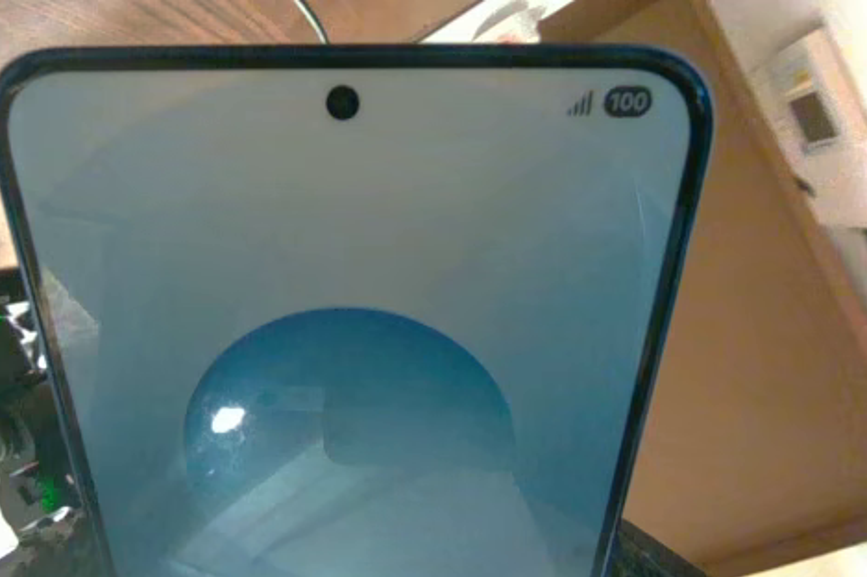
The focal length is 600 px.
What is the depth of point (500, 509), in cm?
8.1
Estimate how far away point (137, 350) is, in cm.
7.2
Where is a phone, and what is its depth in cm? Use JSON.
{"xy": [354, 233], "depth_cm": 6.6}
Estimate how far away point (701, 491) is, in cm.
88.1
